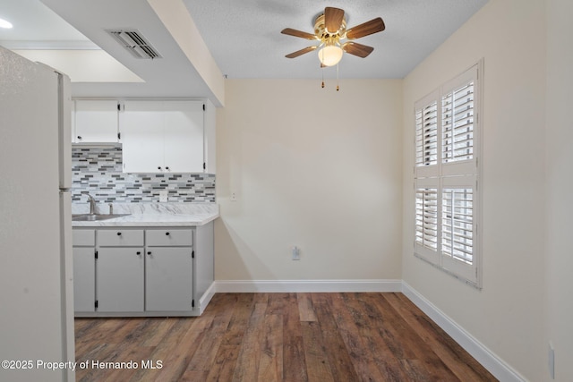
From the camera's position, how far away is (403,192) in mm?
3334

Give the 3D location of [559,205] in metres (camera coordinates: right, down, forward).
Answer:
(1.35, 0.07, 1.40)

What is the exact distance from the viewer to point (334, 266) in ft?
11.1

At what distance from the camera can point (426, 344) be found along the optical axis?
224cm

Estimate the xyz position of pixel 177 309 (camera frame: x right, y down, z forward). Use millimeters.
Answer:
(-1027, 1125, 2670)

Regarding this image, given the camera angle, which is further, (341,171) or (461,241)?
(341,171)

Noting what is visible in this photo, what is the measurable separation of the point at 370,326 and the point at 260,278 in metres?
1.35

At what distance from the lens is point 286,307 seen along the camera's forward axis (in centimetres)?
293

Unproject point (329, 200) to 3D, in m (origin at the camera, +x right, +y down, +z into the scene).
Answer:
(0.52, 0.12, 3.36)

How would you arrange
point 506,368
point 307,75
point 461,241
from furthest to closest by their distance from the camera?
1. point 307,75
2. point 461,241
3. point 506,368

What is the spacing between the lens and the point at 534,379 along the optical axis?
5.22 ft

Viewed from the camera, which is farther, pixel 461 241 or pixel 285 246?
pixel 285 246

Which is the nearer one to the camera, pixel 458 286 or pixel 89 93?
pixel 458 286

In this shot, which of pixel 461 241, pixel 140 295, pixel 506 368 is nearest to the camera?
pixel 506 368

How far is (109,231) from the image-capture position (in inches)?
103

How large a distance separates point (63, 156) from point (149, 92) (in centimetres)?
211

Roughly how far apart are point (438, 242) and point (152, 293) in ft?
8.72

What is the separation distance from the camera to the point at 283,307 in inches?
115

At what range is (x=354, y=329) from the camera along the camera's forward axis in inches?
97.2

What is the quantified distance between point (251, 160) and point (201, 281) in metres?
1.43

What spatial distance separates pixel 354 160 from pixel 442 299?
1.67m

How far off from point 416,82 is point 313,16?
1.48m

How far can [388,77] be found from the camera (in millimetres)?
3293
